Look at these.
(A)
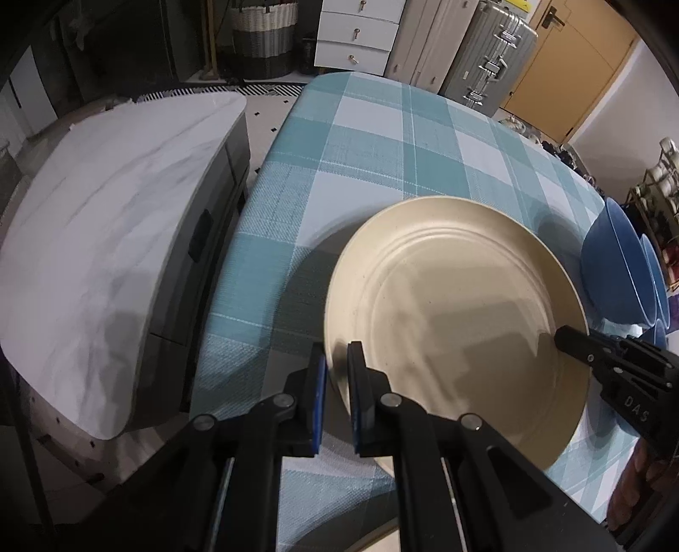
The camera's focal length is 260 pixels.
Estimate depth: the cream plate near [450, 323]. 0.154 m.
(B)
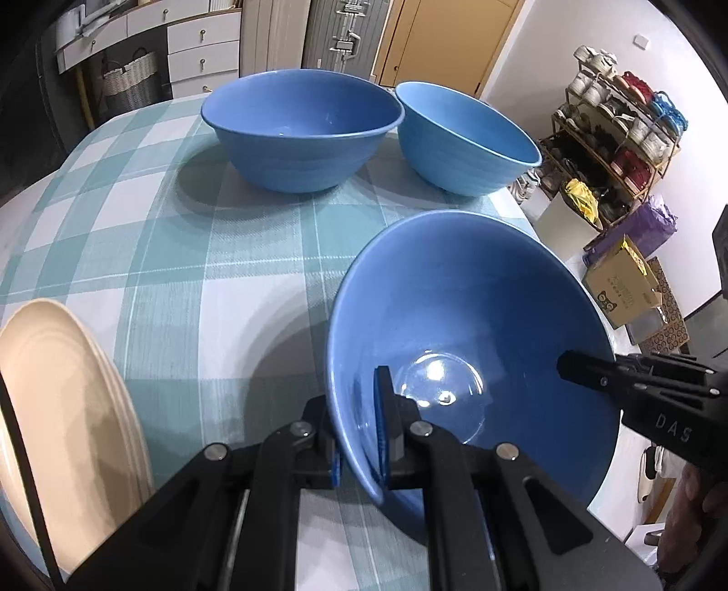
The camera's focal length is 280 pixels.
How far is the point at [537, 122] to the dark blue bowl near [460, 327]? 2.119 m.
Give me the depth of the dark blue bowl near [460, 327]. 0.178 m.
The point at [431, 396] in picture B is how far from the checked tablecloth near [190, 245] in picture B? 0.210 m.
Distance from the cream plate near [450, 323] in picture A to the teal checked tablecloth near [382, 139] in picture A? 0.192 m.
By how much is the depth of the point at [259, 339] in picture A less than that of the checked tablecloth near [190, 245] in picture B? 0.039 m.
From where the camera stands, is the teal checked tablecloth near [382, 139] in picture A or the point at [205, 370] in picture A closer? The point at [205, 370] in picture A.
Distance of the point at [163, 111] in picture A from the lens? 0.344 m.
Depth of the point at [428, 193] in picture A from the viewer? 0.216 m.
